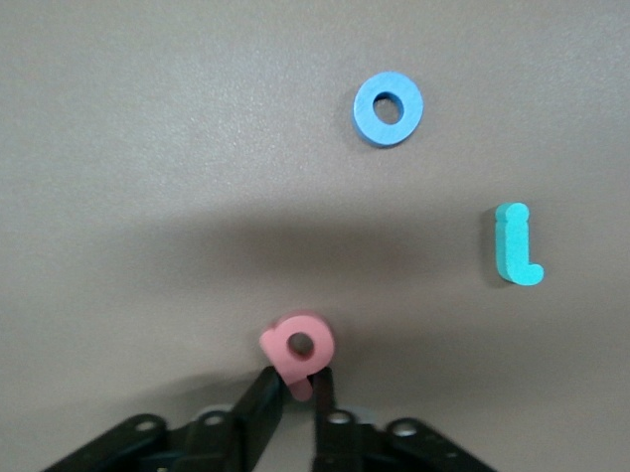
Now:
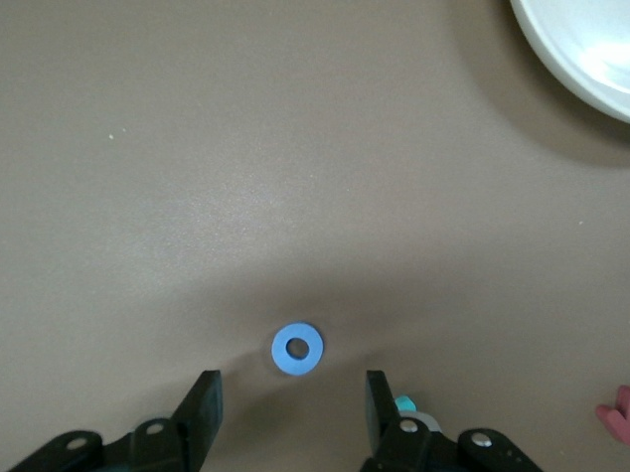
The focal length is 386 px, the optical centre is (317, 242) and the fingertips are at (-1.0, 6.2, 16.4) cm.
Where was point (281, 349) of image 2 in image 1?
[367, 105]
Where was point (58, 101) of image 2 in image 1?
out of view
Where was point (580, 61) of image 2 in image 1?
out of view
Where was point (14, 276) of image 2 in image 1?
out of view
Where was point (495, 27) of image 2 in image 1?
out of view
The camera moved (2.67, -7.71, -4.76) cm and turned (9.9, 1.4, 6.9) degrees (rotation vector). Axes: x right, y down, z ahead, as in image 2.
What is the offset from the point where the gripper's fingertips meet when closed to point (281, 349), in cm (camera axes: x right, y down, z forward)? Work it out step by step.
Same point in image 1: (367, 105)
Lens distortion: small
Corrected for the turn = (367, 105) rotated by (-9.9, -1.4, -6.9) degrees = (343, 172)
Disparity in y = 172 - 349 = -177 px
Pixels from centre = 172 - 242 = -70 px
Depth = (focal length * move down - pixels from centre * move ahead) / disparity = (386 * (-7.71) - (-70) * (-4.76)) / (-177) = (-2976.06 - 333.2) / (-177) = -3309.26 / (-177) = 18.7 cm
Right of the camera = (x - centre x) * depth / focal length = (281 - 317) * 18.7 / 386 = -1.7 cm
Down from the camera = (y - centre y) * depth / focal length = (349 - 242) * 18.7 / 386 = 5.2 cm
Offset = (right, down, depth) - fingertips = (-1.7, 5.2, 18.7) - (-1.0, 6.2, 16.4) = (-0.7, -1.0, 2.3) cm
Would the fingertips close on that exact spot? no
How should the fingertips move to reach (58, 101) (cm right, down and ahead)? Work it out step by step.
Same point in image 1: out of view, so can't triangulate
Depth ~ 18.7 cm
Right of the camera ~ -12.7 cm
Down from the camera ~ -6.9 cm
Offset = (right, down, depth) - fingertips = (-12.7, -6.9, 18.7) - (-1.0, 6.2, 16.4) = (-11.7, -13.1, 2.3) cm
Would the fingertips close on that exact spot? no
